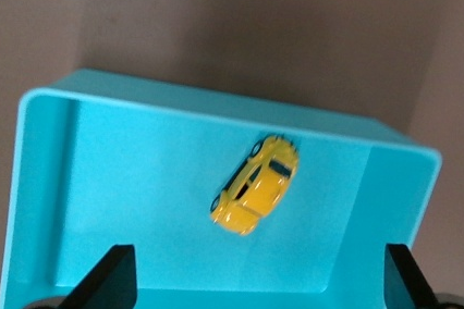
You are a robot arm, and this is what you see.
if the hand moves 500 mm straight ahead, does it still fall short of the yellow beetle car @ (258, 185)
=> No.
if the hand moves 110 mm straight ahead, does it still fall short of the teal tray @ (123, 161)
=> Yes.
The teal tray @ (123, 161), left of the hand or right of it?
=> Pretty sure it's left.
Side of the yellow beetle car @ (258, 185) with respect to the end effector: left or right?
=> I'd say left.
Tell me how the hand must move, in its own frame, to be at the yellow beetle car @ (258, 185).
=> Go 17 mm left, 44 mm down and 227 mm forward.
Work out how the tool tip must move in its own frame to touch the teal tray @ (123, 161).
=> In the end effector's own frame, reaching the teal tray @ (123, 161) takes a move of 143 mm left, 22 mm down and 226 mm forward.
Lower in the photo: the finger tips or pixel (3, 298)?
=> Pixel (3, 298) is lower in the photo.
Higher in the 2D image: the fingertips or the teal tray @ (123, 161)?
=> In the 2D image, the teal tray @ (123, 161) appears higher than the fingertips.
